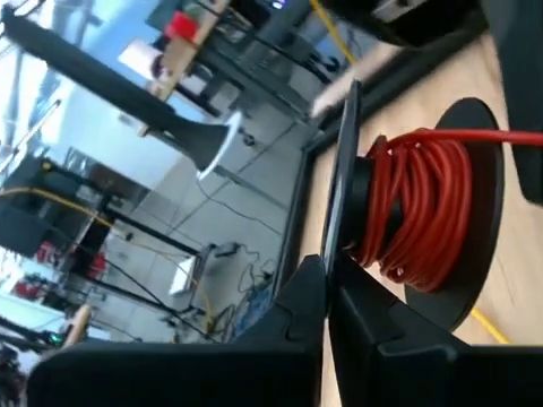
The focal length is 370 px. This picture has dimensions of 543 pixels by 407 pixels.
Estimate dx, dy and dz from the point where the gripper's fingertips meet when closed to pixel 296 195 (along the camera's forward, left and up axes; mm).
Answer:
(412, -20, 32)

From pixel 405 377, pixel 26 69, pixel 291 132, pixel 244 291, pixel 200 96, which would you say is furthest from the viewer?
pixel 26 69

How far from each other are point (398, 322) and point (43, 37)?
1890mm

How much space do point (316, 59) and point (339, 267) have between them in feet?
9.82

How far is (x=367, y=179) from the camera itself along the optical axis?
4.12 inches

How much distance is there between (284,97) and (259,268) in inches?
46.57

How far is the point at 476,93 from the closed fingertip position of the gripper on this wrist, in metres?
0.32

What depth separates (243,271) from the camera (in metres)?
2.42

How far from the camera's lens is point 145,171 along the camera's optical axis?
5.43m

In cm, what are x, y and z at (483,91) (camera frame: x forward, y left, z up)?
(33.2, -20.0, 10.6)

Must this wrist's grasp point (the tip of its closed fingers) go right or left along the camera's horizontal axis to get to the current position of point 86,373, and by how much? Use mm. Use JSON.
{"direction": "left", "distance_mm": 34}

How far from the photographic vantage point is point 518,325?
0.21 meters

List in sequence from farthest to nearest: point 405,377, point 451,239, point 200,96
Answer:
point 200,96, point 451,239, point 405,377

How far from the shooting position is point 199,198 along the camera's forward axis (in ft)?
14.00

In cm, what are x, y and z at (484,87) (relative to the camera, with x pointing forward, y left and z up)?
(33.3, -20.2, 11.0)

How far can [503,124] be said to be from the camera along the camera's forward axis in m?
0.29

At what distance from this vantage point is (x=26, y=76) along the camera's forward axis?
15.861 ft

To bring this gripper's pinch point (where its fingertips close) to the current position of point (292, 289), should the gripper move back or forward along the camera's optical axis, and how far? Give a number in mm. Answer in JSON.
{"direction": "back", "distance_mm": 31}

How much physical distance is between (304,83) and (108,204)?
1727 mm

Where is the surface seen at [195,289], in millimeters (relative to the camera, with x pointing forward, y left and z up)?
(2703, 551, -631)

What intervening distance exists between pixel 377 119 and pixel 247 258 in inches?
83.12

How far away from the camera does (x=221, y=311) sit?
242.4cm

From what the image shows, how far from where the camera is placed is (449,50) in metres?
0.39

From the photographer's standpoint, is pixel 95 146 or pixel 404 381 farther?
pixel 95 146

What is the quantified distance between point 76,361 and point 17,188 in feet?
8.71

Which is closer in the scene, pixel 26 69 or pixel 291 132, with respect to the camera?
pixel 291 132

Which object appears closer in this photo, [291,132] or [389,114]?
[389,114]
